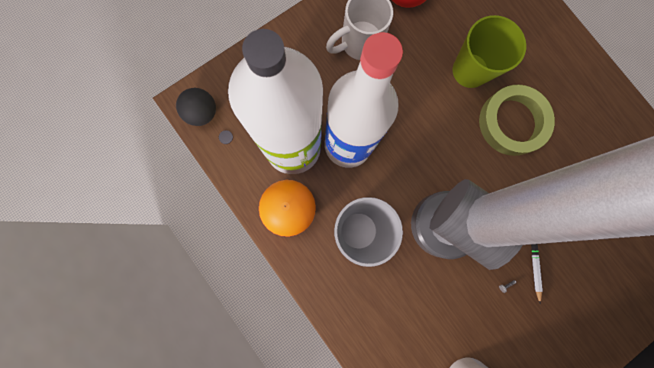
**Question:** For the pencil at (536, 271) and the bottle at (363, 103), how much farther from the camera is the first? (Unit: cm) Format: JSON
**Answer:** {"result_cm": 20.7}

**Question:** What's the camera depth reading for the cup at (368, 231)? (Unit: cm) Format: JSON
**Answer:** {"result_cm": 54.7}

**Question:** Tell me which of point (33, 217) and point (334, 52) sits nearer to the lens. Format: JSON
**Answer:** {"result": "point (334, 52)"}

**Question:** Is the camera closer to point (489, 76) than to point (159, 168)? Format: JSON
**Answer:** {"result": true}

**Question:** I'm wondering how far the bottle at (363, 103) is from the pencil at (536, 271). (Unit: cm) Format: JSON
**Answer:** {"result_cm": 41.2}

